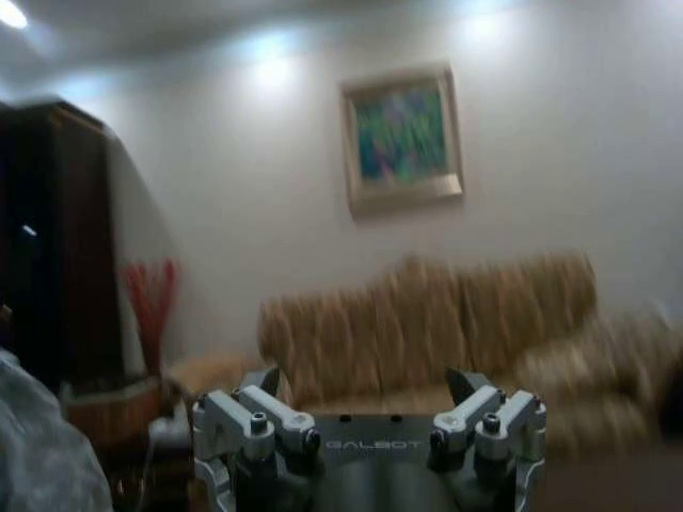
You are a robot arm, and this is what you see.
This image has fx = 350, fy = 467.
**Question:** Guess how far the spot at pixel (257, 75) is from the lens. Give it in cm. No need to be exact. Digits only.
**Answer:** 249

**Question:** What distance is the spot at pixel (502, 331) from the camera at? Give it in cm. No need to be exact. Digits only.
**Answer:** 192

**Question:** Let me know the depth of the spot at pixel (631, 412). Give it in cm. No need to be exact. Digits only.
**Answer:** 135

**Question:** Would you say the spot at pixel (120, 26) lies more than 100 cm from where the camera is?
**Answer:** Yes

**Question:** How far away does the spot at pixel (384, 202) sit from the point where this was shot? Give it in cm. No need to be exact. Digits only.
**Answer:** 237

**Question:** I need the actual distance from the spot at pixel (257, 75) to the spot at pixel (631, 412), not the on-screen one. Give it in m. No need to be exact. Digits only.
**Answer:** 2.54

